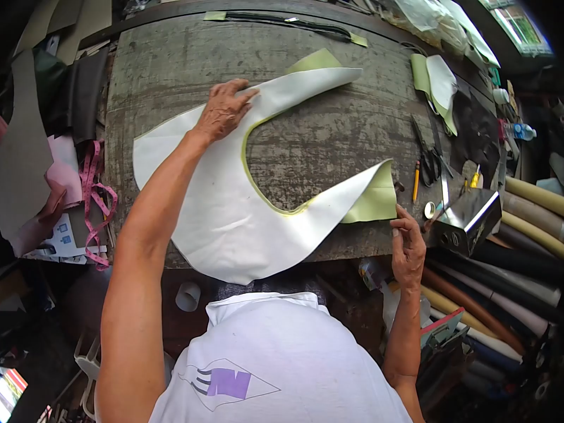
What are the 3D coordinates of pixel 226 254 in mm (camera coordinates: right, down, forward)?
(-128, 99, 487)

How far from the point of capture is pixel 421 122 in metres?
0.51

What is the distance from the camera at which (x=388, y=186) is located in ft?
1.70

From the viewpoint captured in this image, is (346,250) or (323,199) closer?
(323,199)

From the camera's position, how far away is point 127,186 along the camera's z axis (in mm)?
407

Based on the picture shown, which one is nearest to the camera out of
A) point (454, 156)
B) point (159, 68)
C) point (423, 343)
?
point (159, 68)

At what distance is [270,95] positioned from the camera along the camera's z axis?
416 mm

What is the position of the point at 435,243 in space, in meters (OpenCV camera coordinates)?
(0.534, 0.103, 0.607)

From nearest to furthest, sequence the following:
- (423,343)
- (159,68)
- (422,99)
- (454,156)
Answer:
(159,68), (422,99), (454,156), (423,343)

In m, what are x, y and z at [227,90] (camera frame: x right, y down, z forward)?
(-0.102, -0.239, 0.368)

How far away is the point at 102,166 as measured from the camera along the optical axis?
0.38 m

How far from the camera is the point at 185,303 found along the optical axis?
115.0 centimetres

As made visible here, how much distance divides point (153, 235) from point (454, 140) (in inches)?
32.90

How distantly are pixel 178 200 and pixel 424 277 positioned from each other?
6.306ft

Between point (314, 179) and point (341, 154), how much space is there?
9.2 centimetres

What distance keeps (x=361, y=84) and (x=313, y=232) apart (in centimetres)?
39.5

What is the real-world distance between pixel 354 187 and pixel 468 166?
0.57m

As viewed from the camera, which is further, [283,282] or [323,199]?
[283,282]

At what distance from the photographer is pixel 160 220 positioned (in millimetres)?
261

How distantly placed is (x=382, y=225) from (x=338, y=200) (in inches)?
7.18

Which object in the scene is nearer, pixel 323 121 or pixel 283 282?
pixel 323 121

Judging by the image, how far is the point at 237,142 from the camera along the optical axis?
1.427 feet

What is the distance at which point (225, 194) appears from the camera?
17.97 inches
